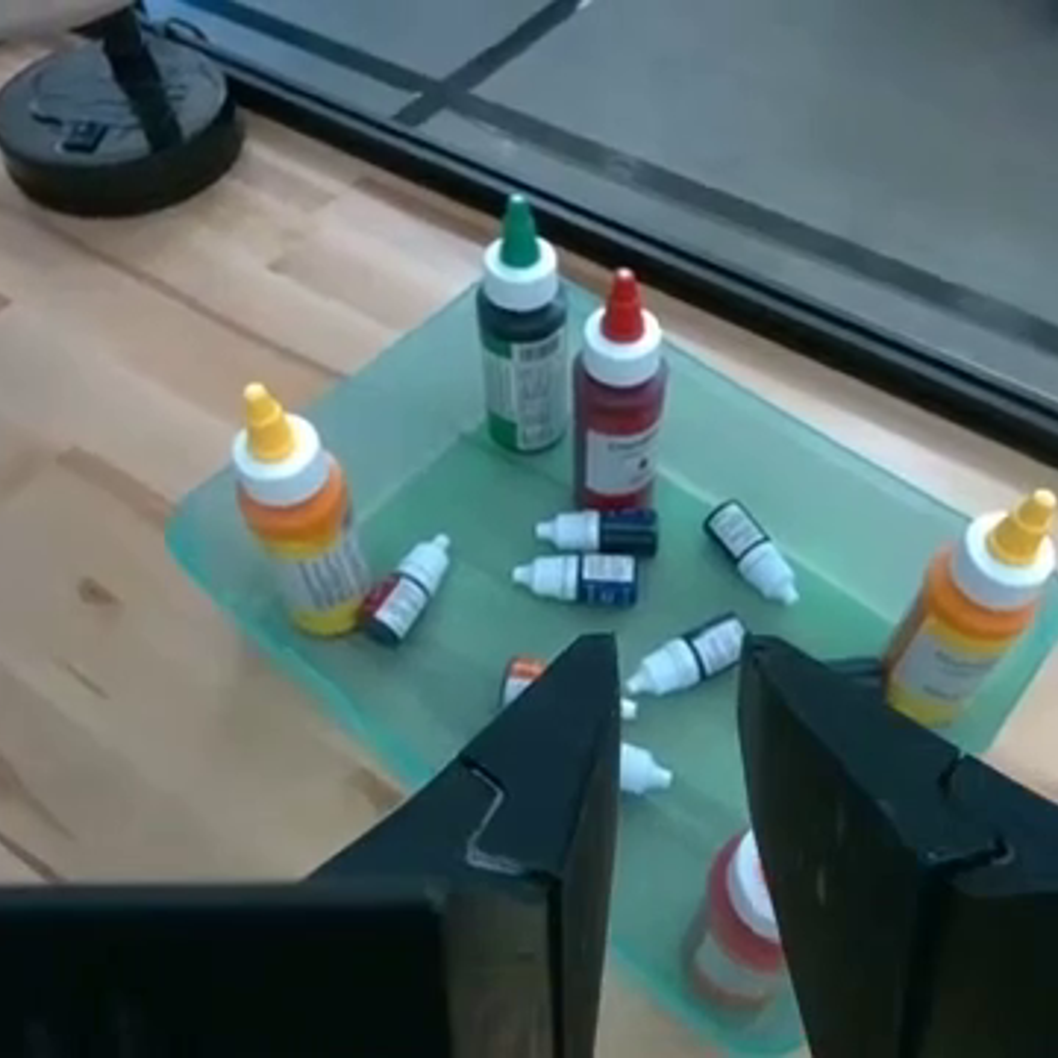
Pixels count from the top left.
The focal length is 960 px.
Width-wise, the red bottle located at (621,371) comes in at 3.4 cm.
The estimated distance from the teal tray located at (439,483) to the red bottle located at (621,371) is 11.9 cm.
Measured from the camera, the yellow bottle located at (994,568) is 28.8 cm away.
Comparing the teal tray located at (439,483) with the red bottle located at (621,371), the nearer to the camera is the red bottle.
